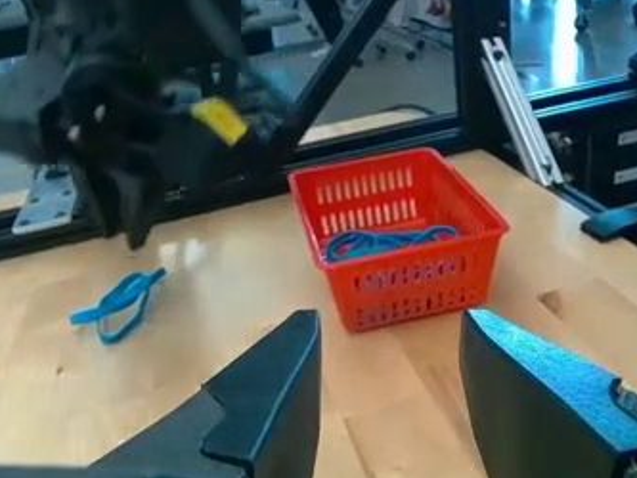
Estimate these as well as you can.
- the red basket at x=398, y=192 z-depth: 48.2 centimetres
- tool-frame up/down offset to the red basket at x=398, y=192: Down 7.4 centimetres
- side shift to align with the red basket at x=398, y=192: Right 3.5 centimetres
